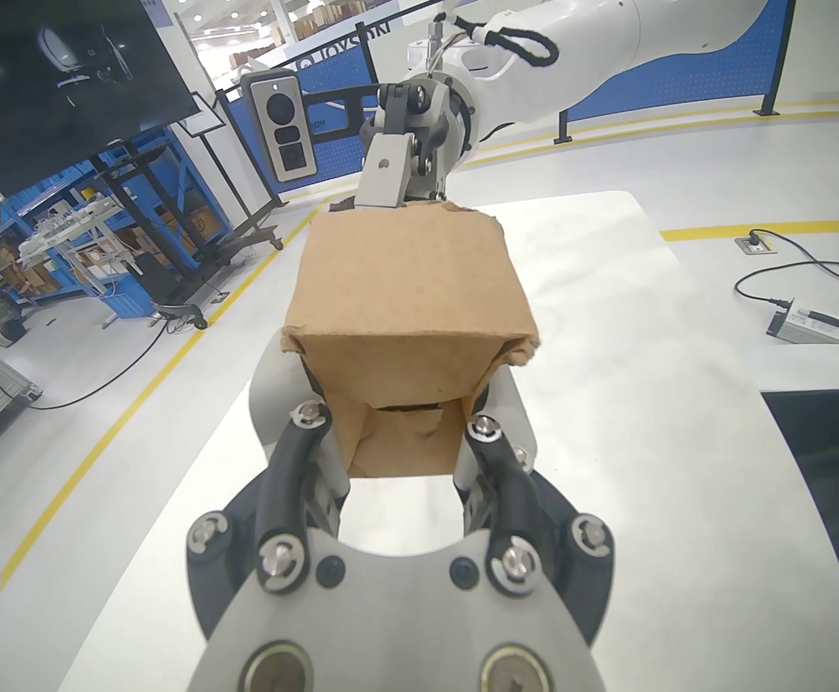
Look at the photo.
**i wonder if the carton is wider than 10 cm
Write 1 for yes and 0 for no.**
0

